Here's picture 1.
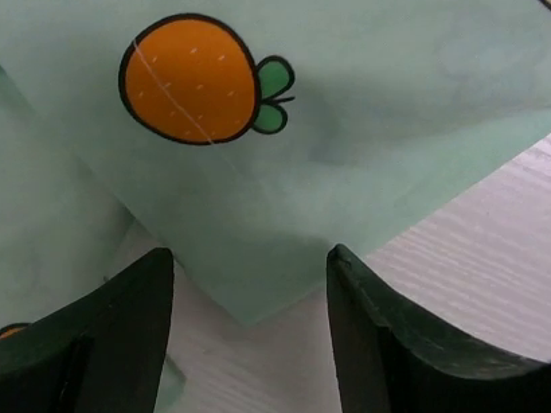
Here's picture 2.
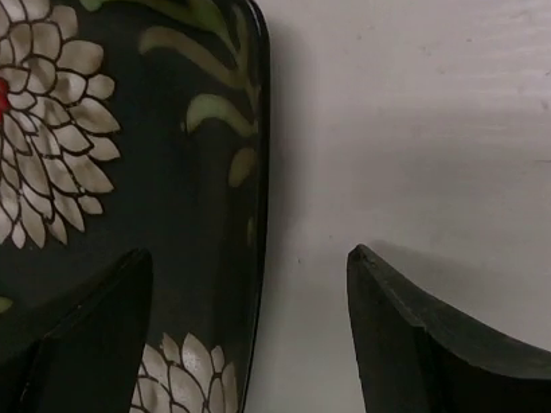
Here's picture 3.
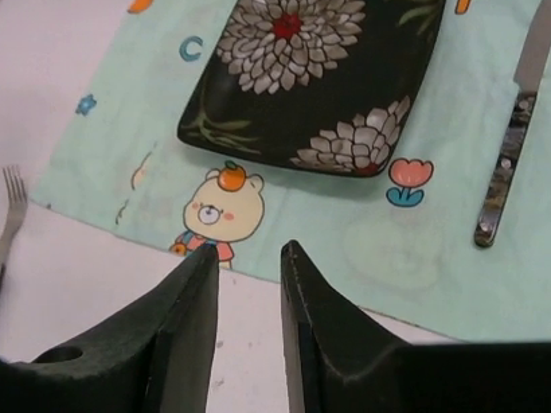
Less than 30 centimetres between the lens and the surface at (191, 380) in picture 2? yes
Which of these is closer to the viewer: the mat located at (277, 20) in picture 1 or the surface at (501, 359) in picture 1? the surface at (501, 359) in picture 1
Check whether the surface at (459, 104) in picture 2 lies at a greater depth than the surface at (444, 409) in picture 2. yes
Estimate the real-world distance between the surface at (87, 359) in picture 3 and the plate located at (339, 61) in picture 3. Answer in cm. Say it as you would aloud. forty centimetres
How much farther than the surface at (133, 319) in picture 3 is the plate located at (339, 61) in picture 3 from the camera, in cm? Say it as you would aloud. thirty-four centimetres
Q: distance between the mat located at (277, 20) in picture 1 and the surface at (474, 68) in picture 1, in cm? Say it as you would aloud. five centimetres
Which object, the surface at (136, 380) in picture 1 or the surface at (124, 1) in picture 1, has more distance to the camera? the surface at (124, 1) in picture 1
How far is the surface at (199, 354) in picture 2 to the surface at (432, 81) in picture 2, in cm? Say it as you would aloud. eleven centimetres
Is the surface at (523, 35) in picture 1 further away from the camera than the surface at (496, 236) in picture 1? no
